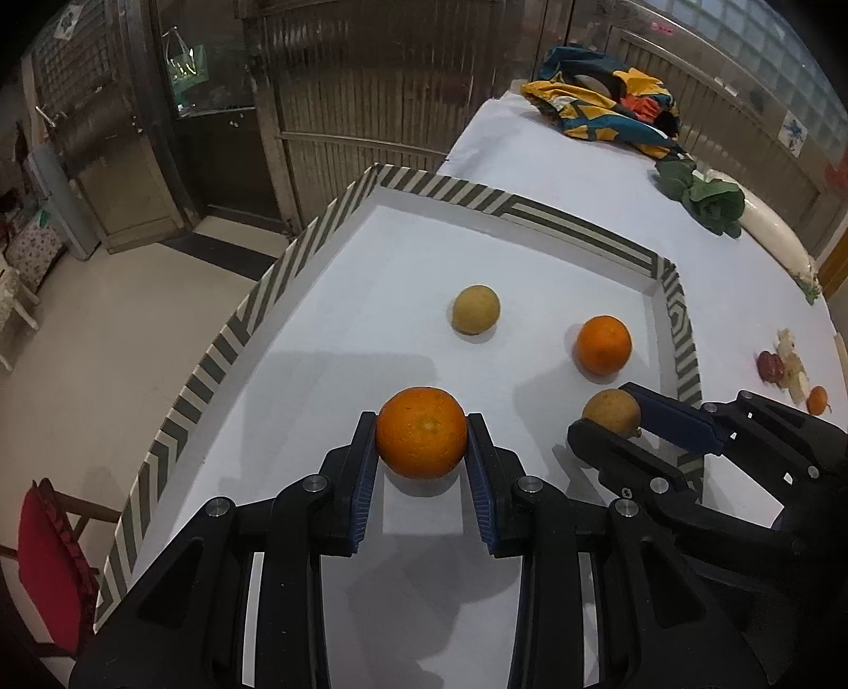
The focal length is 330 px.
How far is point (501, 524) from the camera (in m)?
0.070
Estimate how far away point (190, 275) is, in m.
1.229
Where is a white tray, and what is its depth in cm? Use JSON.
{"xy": [360, 328], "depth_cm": 17.1}
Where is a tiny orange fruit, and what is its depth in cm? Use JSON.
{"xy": [422, 431], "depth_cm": 10.2}
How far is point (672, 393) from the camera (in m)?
0.143
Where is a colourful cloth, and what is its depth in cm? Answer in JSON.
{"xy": [584, 113], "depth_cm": 33.2}
